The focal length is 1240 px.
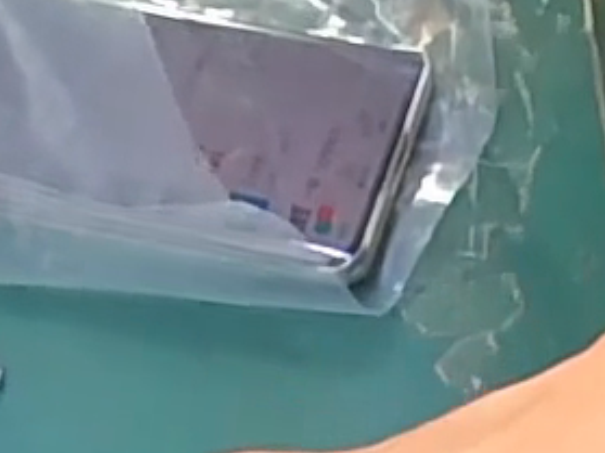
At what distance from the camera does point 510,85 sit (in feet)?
1.098

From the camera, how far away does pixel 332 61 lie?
12.99 inches

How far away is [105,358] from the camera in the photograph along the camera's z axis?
0.295 meters

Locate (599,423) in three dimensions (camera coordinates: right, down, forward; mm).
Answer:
(50, 33, 205)

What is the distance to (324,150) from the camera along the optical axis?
30.8cm

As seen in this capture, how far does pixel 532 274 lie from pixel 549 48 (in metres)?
0.078

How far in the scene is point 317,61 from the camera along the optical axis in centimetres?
33.1

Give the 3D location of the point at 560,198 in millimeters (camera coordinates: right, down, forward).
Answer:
(65, -7, 307)

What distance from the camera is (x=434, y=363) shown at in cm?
28.4

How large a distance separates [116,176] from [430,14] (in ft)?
0.327

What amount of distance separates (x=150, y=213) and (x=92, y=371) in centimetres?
3.8

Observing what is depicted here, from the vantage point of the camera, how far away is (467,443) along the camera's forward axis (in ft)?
0.705

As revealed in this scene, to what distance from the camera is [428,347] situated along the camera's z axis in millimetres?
288

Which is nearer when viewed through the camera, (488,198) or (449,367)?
(449,367)

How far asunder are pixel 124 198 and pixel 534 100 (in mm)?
109

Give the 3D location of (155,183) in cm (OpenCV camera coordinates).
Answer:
(-3.4, -1.1, 30.8)

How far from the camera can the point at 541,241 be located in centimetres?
30.0

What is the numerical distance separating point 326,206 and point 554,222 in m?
0.056
